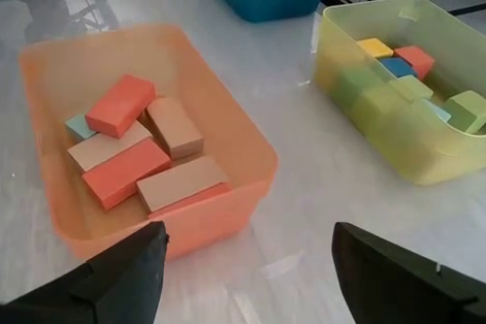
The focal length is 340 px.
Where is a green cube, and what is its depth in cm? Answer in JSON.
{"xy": [471, 108], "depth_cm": 29.3}
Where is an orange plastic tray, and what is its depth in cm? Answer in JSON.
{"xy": [72, 67], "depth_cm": 26.9}
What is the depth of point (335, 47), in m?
0.31
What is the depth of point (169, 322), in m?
0.20
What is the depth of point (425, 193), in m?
0.27
